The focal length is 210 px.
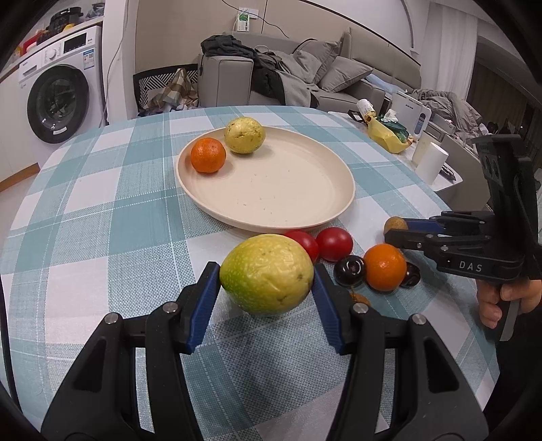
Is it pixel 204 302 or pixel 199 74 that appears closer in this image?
pixel 204 302

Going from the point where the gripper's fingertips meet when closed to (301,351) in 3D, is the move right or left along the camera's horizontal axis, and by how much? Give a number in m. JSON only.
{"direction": "right", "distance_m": 0.028}

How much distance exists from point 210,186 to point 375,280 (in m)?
0.204

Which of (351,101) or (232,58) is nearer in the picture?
(232,58)

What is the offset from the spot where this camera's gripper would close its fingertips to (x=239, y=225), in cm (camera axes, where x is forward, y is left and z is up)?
(4.7, 2.2, 2.5)

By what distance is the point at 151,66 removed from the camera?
1260 mm

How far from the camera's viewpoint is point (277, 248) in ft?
0.360

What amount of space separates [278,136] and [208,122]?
0.168 m

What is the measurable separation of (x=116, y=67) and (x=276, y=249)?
1500 millimetres

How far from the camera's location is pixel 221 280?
4.59 inches

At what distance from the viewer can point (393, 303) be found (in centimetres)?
16.3

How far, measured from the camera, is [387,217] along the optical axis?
25.4 centimetres

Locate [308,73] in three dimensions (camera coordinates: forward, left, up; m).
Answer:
(1.293, -0.321, 1.064)

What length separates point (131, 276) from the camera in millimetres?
150

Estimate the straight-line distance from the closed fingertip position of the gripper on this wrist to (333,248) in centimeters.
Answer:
7.4

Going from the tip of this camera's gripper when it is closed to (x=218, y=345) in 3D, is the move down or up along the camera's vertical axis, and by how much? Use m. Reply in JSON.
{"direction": "down", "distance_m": 0.060}

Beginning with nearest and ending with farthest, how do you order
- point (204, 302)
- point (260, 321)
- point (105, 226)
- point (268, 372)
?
point (204, 302) → point (268, 372) → point (260, 321) → point (105, 226)

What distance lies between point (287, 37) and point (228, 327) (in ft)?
7.083

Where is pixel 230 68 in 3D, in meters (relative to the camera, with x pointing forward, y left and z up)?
(0.933, 0.191, 0.803)

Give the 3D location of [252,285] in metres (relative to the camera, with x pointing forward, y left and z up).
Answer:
(0.101, 0.007, -0.036)

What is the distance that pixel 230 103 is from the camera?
1.108 metres

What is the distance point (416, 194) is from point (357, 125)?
2.382ft

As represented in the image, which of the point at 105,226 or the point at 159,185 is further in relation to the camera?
the point at 159,185

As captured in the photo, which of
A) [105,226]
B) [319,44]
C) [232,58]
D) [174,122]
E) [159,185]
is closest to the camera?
[105,226]

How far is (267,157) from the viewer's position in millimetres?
301

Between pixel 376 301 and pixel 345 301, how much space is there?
115mm

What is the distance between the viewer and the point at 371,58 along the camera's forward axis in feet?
5.741
